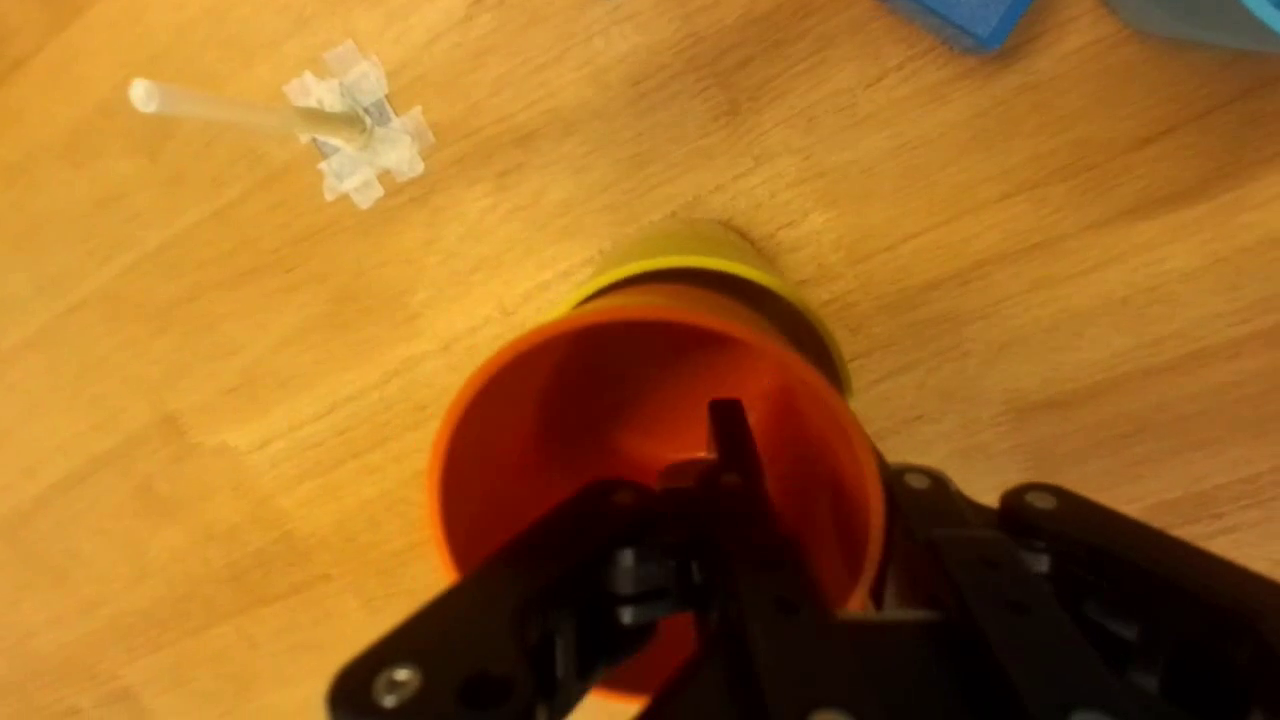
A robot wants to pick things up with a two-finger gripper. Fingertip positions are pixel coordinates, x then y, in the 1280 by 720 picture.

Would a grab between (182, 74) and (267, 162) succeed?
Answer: Yes

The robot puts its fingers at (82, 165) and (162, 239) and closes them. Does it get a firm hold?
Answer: No

